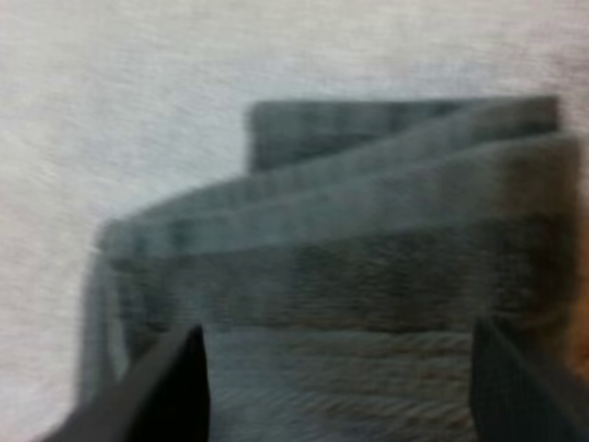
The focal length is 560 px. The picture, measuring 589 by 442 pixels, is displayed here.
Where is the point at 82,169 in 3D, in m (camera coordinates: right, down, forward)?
(-0.094, -0.026, 0.242)

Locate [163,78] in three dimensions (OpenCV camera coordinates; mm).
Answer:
(-57, -62, 233)

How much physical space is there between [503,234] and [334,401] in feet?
0.200

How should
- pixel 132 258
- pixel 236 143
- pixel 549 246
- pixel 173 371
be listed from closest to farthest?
pixel 173 371 → pixel 549 246 → pixel 132 258 → pixel 236 143

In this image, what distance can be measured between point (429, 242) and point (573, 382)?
77 mm

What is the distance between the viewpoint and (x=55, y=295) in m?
0.242

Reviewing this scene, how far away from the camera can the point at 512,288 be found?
5.31 inches

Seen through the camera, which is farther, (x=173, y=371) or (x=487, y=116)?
(x=487, y=116)

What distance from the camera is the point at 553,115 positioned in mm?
186

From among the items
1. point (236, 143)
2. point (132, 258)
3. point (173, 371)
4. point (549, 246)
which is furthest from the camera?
point (236, 143)

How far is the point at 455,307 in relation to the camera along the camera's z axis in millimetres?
140

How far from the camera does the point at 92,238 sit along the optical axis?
0.239 m

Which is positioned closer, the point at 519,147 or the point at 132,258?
the point at 519,147

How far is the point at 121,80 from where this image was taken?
23.8cm

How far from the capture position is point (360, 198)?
151mm

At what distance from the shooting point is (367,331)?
147 mm

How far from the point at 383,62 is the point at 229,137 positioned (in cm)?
6.6

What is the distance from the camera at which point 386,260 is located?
0.147 metres

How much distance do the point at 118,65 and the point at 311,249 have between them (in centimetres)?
13.9

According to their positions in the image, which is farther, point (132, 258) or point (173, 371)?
point (132, 258)

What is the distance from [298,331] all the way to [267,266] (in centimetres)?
2.0

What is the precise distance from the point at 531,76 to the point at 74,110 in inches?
7.25

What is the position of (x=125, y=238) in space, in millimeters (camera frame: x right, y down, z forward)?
(-58, 3, 187)
